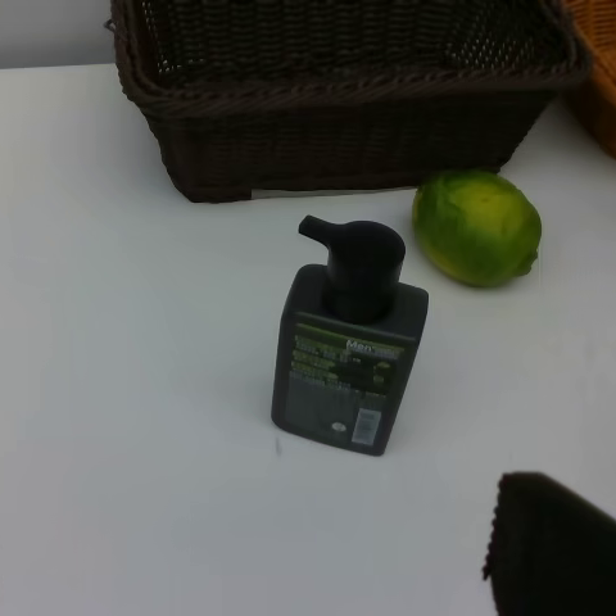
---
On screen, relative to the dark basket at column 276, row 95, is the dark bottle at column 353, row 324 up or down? down
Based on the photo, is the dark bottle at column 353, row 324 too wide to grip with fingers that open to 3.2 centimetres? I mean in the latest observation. Yes
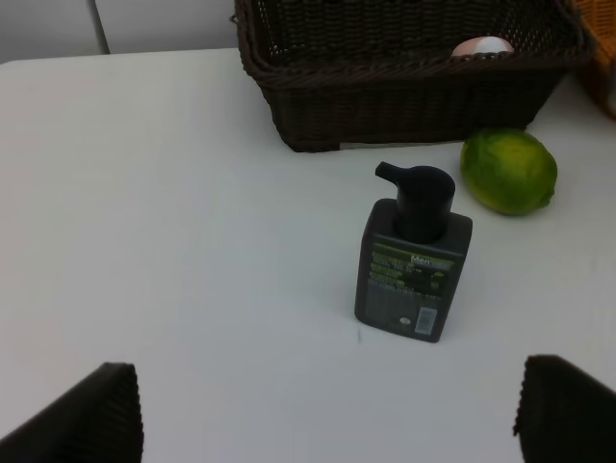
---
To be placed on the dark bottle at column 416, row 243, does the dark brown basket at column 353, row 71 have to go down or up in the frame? down
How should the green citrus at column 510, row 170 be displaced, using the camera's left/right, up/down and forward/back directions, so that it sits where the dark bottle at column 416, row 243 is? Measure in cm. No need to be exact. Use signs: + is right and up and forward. (-9, -5, -11)
